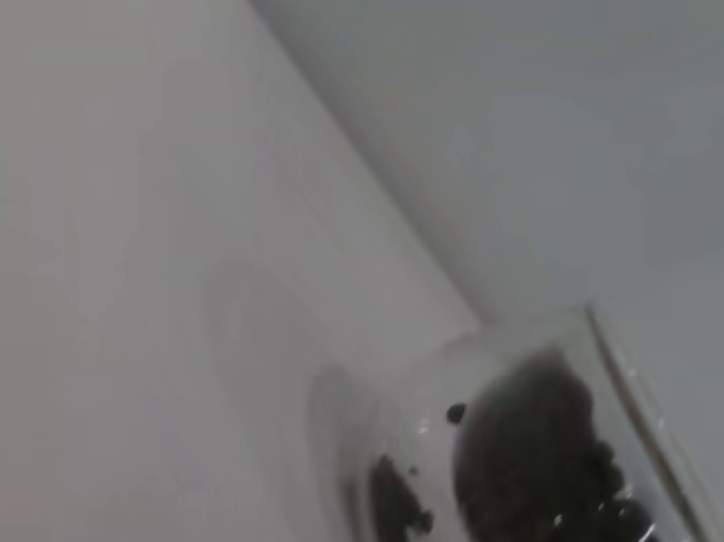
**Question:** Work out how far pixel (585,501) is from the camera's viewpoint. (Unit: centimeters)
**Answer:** 25 cm.

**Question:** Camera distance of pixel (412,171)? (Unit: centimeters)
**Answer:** 56 cm.

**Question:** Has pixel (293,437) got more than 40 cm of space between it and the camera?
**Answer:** No.

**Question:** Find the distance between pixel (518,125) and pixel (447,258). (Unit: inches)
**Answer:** 3 in.

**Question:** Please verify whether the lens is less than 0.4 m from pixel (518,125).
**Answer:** No.

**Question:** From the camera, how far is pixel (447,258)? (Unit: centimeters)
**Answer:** 60 cm.

